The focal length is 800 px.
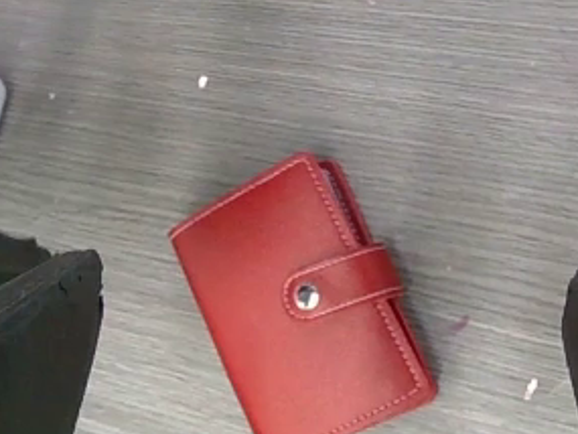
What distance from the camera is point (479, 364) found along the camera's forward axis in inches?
11.75

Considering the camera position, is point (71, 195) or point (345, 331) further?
point (71, 195)

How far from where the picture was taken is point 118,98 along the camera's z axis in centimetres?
36.3

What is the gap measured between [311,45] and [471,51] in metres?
0.067

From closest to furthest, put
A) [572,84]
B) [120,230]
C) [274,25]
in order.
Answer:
[572,84] < [274,25] < [120,230]

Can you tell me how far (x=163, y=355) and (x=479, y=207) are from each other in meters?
0.152

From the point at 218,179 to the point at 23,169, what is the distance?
0.338 feet

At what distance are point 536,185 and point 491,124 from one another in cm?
2.9

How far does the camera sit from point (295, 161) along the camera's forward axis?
1.011ft

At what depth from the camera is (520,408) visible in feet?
0.960

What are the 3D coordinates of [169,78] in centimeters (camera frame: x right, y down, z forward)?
(-5.2, -6.2, 35.2)

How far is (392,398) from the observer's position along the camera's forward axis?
0.292 meters

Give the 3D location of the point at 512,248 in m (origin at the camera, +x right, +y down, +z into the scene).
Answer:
(0.084, 0.012, 0.294)

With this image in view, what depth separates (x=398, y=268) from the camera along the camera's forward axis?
0.311 meters

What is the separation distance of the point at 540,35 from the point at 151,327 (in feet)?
0.668

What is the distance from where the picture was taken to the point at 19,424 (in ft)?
0.387

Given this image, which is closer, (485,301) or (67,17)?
(485,301)

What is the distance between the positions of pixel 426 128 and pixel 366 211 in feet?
0.134

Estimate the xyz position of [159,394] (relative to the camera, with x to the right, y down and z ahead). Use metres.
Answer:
(-0.056, 0.077, 0.352)

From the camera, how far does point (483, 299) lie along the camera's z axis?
0.298m

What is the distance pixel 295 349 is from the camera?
0.305 metres

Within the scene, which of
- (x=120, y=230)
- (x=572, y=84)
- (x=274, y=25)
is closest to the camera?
(x=572, y=84)
